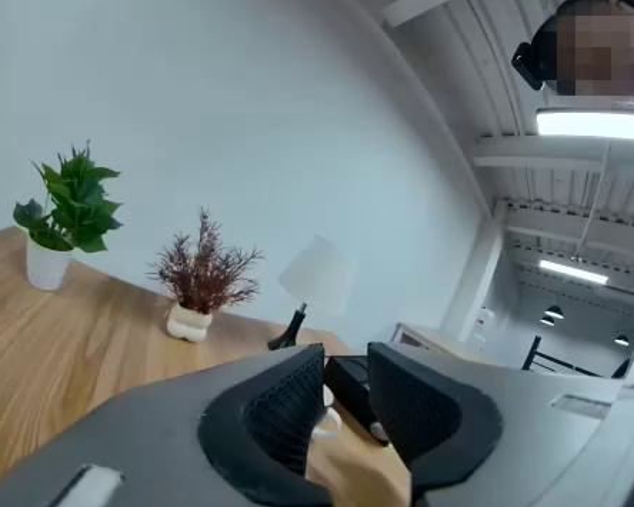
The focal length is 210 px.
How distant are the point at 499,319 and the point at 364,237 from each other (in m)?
4.023

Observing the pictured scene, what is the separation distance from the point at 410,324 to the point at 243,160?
2044mm

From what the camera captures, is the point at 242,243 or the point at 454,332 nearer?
the point at 242,243

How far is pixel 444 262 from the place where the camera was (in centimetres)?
210.4

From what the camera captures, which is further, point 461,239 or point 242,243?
point 461,239

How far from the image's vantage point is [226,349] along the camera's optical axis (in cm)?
52.9

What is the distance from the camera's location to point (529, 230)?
6.893 feet

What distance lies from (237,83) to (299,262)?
0.951 meters

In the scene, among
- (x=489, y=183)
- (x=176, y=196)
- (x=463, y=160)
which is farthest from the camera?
(x=489, y=183)

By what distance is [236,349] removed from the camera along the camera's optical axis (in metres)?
0.550

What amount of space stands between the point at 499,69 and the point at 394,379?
2236 mm

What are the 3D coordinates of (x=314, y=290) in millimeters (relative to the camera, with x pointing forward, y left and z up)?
(548, 6, -95)

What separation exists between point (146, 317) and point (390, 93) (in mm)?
1813

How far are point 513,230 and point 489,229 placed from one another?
19.10 inches

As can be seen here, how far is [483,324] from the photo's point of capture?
2.580m

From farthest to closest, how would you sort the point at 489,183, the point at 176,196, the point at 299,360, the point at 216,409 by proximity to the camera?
the point at 489,183, the point at 176,196, the point at 299,360, the point at 216,409

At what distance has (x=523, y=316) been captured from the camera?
10.281ft

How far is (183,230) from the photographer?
3.059 feet

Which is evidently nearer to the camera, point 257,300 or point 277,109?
point 277,109

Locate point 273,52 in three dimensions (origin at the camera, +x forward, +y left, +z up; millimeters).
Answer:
(859, 262, 1059)

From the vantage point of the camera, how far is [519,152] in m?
1.404

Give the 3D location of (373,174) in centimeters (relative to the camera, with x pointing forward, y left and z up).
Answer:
(136.6, -38.1, 53.4)

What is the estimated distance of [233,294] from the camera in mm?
499
